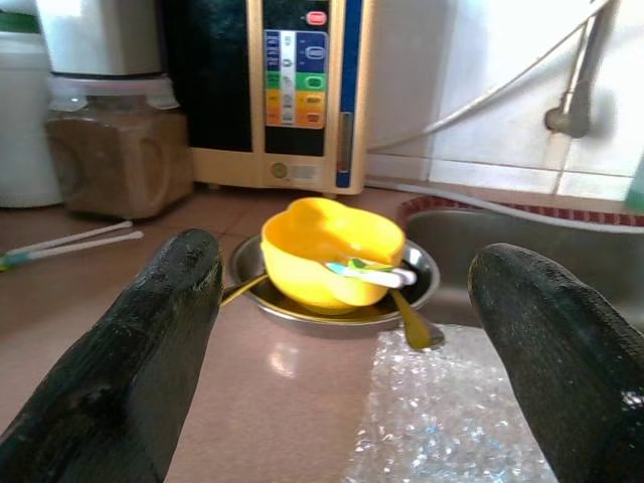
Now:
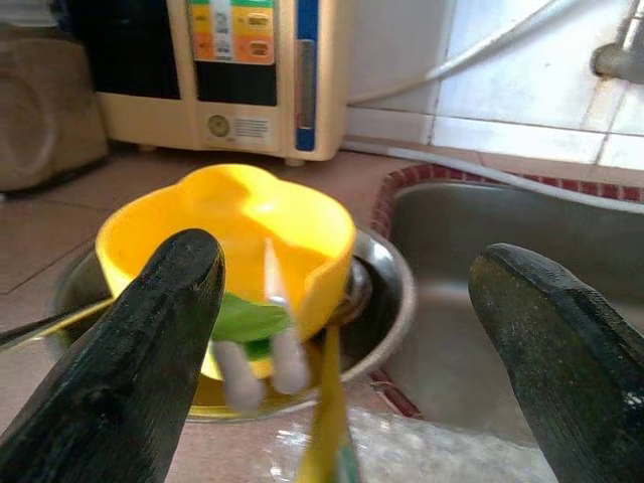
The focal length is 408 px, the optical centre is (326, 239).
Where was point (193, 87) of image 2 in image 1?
[262, 143]
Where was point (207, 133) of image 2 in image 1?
[270, 175]
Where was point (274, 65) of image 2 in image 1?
[323, 129]
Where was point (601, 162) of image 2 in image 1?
[557, 192]
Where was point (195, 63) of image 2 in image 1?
[266, 128]
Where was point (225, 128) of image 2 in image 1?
[284, 172]
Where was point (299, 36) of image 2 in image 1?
[341, 110]
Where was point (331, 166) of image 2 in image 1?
[357, 199]
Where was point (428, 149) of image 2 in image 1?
[427, 184]
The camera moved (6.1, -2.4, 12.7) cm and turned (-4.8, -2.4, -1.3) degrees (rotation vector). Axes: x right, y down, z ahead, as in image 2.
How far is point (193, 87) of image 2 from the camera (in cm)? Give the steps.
Same point in image 1: (262, 143)
Lens distortion: small
Without the rotation = (262, 143) rotated by (4.8, 2.4, 1.3) degrees = (281, 105)
Disparity in x = 281 - 193 = 88 px
Pixels from centre = 281 - 326 = -45 px
Depth = (focal length * move right - pixels from centre * move ahead) / disparity = (408 * 6.1 - (-45) * 12.7) / 88 = (2488.8 - (-571.5)) / 88 = 3060.3 / 88 = 34.8 cm
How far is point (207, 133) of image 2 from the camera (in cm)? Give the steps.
Same point in image 1: (270, 175)
Lens distortion: small
Without the rotation = (270, 175) rotated by (4.8, 2.4, 1.3) degrees = (288, 139)
Disparity in x = 288 - 207 = 81 px
Pixels from centre = 288 - 326 = -38 px
Depth = (focal length * move right - pixels from centre * move ahead) / disparity = (408 * 6.1 - (-38) * 12.7) / 81 = (2488.8 - (-482.6)) / 81 = 2971.4 / 81 = 36.7 cm
